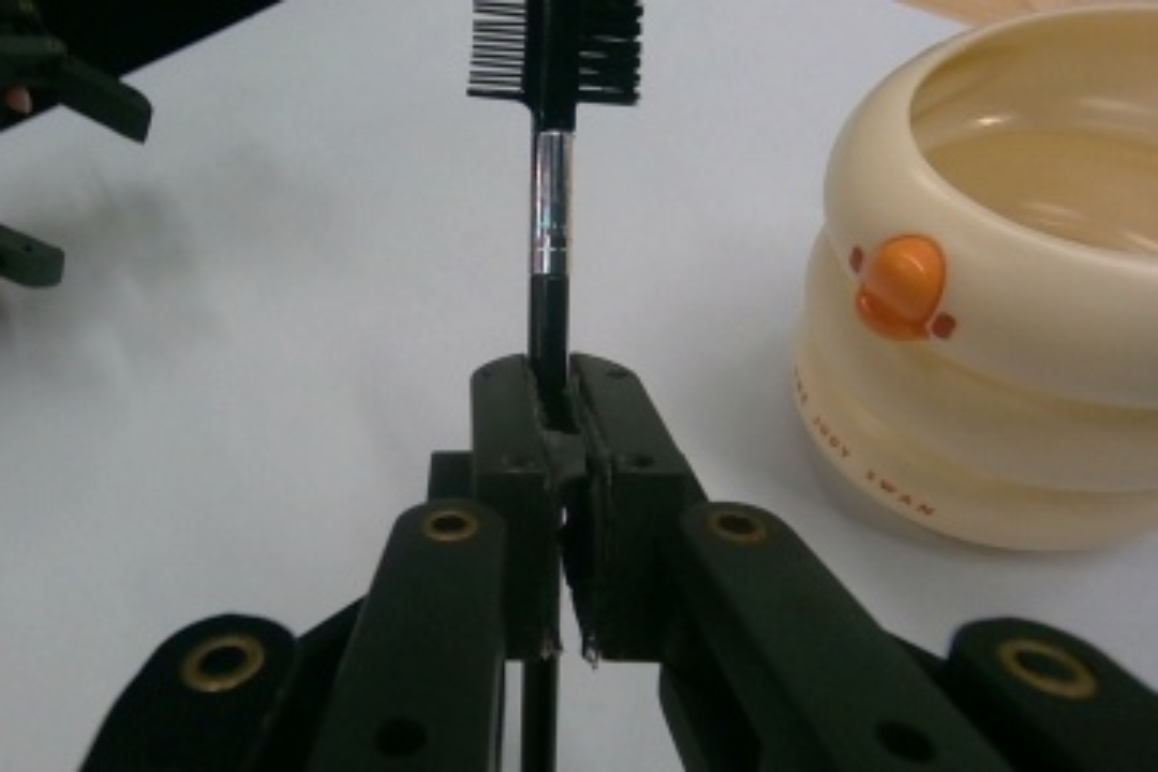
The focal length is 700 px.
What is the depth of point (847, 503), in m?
0.20
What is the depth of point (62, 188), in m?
0.40
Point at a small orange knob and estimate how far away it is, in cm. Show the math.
Location: (899, 291)
Edges: (900, 239), (900, 339)
Apparent span = 339 - 239 = 100 px
Real span ≈ 2.0 cm
Depth = focal length × real span / apparent span = 700 × 2.0 / 100 = 14.0 cm
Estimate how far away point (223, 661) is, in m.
0.06
